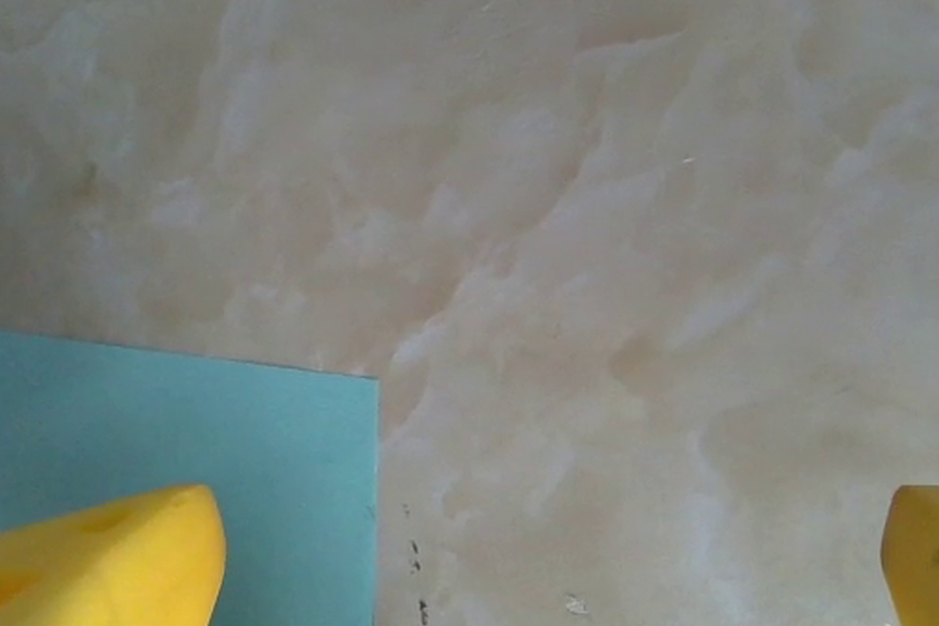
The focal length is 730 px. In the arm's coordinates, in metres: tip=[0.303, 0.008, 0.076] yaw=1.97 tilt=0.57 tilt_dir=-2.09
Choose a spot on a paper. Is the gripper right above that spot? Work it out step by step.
Paper: pixel (71, 426)
Spot straight below the gripper: (665, 411)
Offset right in the image ≈ -0.179 m
Offset up in the image ≈ -0.018 m
Image right, in the arm's axes = (cos(yaw), sin(yaw)) = (cos(1.97), sin(1.97)) = (-0.389, 0.921)
Image up, in the arm's axes = (-sin(yaw), cos(yaw)) = (-0.921, -0.389)
Move = offset right × image right + offset up × image up = -0.179 × (-0.389, 0.921) + (-0.018) × (-0.921, -0.389) = (0.086, -0.158) m
Goal = tip + move = (0.303, 0.008) + (0.086, -0.158) = (0.389, -0.150) m
Length of the move = √(0.086² + (-0.158)²) = 0.180 m
Lined up (within 0.02 m)? 0.180 ≥ 0.02, so no
